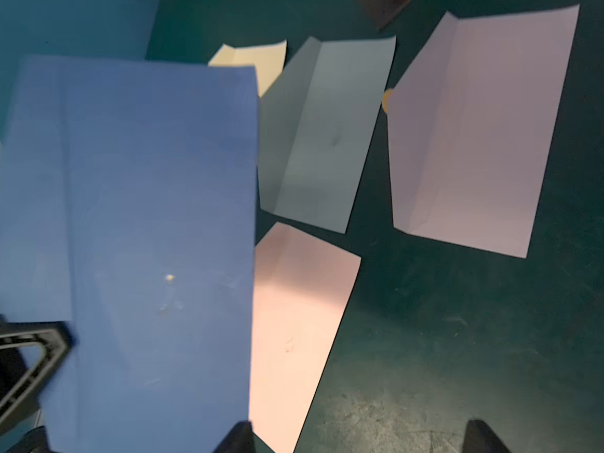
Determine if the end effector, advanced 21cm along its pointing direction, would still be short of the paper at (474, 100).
Yep.
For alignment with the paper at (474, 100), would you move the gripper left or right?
Right.
